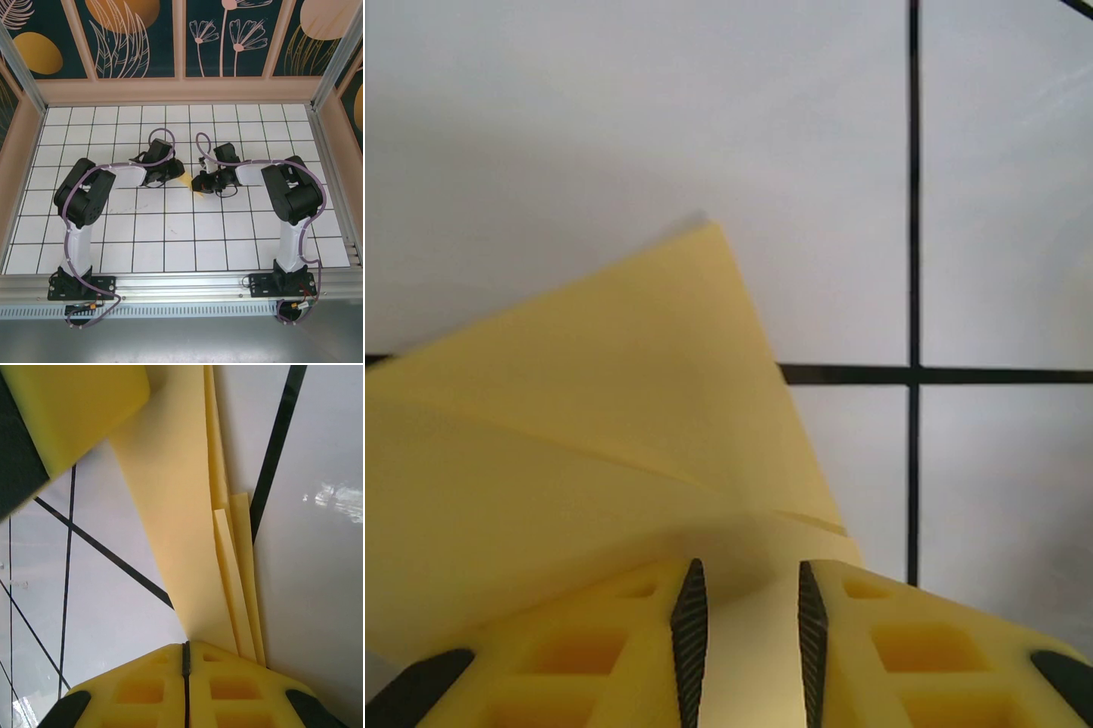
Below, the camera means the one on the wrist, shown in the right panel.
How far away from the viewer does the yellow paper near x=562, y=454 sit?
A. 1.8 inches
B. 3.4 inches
B
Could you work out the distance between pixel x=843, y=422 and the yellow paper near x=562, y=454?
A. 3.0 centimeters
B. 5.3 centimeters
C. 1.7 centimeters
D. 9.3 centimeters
B
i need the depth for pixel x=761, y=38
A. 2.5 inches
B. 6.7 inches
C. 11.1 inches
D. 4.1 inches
D
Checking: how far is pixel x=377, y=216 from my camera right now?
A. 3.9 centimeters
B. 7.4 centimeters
B
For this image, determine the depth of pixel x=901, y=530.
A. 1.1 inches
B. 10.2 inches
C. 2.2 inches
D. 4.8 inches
D
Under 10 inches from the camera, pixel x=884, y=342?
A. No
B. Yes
B
